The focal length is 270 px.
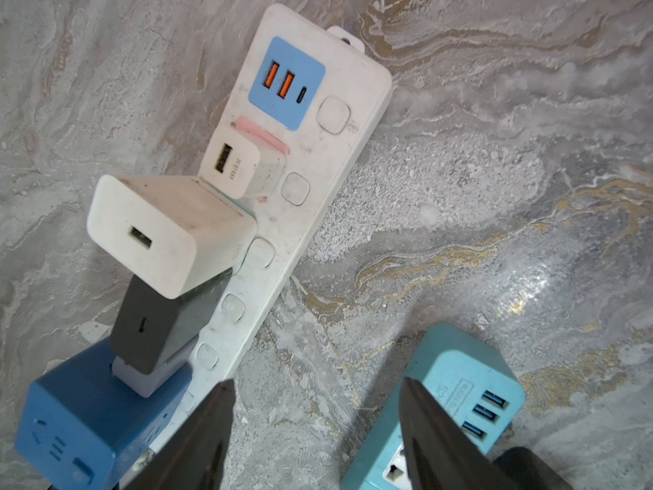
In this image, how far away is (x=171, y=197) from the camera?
0.12 meters

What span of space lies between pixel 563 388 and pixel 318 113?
214 millimetres

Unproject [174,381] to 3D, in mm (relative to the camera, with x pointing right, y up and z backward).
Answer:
(-99, -83, -177)

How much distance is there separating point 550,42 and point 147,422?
0.955 ft

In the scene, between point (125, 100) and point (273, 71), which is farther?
point (125, 100)

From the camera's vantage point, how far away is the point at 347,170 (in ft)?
0.53

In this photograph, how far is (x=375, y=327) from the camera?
7.54 inches

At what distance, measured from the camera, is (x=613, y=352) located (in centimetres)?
16.4

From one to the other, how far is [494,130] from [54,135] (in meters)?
0.33

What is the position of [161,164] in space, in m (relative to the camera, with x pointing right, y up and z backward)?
(-0.126, 0.057, -0.205)

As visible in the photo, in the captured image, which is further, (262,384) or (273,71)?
(262,384)

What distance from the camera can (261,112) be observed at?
0.15 m

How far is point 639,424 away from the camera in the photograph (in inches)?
6.60

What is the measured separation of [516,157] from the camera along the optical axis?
157 millimetres

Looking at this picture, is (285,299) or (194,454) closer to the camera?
(194,454)

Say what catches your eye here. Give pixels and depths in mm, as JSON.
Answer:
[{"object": "small white plug", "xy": [236, 164], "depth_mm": 123}, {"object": "white socket strip", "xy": [326, 178], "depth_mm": 151}, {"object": "blue cube", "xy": [83, 419], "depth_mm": 136}, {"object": "large white plug", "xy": [169, 233], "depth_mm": 112}, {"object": "black plug", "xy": [161, 323], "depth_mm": 128}]

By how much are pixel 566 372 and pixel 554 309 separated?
39mm

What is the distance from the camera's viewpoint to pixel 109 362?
0.16 m
